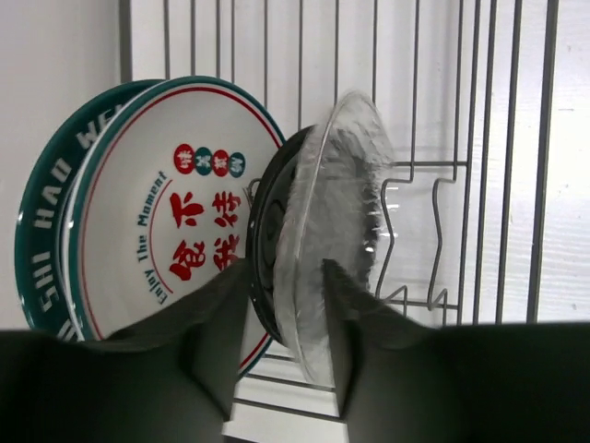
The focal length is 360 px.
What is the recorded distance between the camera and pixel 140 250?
0.197 m

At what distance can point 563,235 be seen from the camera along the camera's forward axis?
270mm

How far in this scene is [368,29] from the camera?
0.967 feet

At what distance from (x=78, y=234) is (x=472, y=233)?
0.885 feet

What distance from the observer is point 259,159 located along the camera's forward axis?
0.908ft

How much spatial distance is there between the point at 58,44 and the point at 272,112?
0.223m

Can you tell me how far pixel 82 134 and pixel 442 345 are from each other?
0.197 metres

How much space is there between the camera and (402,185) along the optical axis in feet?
0.981

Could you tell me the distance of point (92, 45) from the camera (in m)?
0.379

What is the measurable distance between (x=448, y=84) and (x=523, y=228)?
0.415 feet

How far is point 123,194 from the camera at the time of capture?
7.20 inches

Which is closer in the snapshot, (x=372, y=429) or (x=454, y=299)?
(x=372, y=429)

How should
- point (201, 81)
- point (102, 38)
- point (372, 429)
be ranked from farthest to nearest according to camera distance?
point (102, 38)
point (201, 81)
point (372, 429)

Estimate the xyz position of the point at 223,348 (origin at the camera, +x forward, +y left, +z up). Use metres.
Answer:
(0.099, 0.020, -0.033)

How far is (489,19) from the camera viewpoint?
0.271m

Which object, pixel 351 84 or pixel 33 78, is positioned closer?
pixel 351 84

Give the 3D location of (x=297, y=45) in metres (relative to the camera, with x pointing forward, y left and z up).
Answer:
(0.312, 0.000, 0.157)
